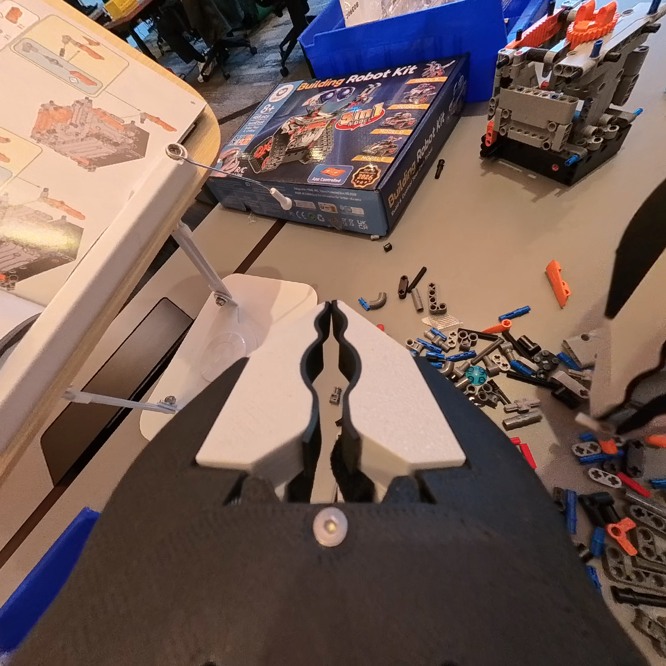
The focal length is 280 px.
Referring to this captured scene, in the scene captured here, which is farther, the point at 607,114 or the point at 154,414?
the point at 154,414

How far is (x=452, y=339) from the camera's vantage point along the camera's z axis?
242mm

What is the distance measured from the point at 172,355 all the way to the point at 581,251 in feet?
1.51

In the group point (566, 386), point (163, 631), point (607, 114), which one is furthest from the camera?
point (607, 114)

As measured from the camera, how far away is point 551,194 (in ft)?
0.90

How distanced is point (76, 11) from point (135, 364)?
340 mm

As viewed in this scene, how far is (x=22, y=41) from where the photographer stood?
176 millimetres

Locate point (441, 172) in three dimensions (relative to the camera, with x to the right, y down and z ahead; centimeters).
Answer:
(13.0, -19.3, 33.6)

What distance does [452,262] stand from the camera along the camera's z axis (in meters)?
0.28

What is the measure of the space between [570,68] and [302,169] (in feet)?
0.82

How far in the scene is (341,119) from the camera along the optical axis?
35.3 centimetres

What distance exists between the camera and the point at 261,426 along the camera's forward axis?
0.235 feet

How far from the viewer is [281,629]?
0.127 ft

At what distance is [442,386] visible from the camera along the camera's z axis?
0.274 feet

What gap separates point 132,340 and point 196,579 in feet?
1.50

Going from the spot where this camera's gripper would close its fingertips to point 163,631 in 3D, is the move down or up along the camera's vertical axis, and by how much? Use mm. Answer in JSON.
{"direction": "down", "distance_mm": 57}

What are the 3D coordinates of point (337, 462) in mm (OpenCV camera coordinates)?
(4, 109, 235)

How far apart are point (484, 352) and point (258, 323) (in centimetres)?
23.7

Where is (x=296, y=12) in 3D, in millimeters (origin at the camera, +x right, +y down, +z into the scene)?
(-246, -2152, 1877)

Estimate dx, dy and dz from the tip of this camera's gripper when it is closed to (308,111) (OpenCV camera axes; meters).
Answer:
(-0.035, -0.298, 0.243)

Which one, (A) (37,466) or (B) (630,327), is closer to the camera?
(B) (630,327)

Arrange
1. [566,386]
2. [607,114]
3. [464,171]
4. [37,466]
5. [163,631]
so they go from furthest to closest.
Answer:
[37,466] → [464,171] → [607,114] → [566,386] → [163,631]

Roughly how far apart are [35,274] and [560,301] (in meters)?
0.35

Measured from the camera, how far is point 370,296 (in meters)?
0.30

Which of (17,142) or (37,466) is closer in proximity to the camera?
(17,142)

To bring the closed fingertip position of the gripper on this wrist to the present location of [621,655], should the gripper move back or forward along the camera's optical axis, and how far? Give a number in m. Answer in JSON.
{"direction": "back", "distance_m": 0.112}

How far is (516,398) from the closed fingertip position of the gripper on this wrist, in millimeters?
164
